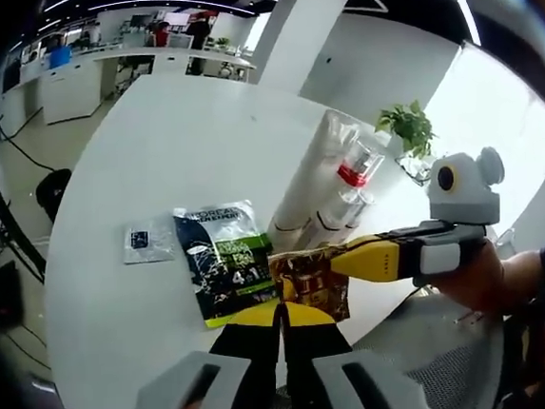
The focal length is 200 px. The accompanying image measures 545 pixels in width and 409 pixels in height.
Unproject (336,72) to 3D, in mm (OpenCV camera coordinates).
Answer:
(1026, -2178, 2670)

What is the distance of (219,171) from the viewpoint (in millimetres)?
342

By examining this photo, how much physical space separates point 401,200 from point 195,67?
4.14 metres

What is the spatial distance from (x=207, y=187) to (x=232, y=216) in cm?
6.9

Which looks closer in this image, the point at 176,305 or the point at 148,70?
the point at 176,305

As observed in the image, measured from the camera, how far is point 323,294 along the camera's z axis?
0.14 metres

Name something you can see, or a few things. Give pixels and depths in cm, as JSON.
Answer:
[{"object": "green packet", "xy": [225, 261], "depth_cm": 22.6}, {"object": "brown sachet", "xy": [314, 284], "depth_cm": 13.6}, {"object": "small sachet", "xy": [147, 242], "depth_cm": 20.6}, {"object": "white tube", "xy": [314, 175], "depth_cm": 19.6}]

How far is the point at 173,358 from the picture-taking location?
0.430ft

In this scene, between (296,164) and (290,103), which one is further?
(290,103)

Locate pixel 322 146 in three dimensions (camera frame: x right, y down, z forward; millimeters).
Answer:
(46, -53, 175)

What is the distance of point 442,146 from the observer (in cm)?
164.1

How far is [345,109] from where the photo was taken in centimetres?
267.1

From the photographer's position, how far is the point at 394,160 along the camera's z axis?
94.9 centimetres

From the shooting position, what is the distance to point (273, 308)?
0.10 m

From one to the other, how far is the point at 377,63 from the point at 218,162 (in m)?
3.05

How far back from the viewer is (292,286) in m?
0.13

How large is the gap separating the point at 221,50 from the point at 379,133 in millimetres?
4176

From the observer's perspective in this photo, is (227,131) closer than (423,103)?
Yes
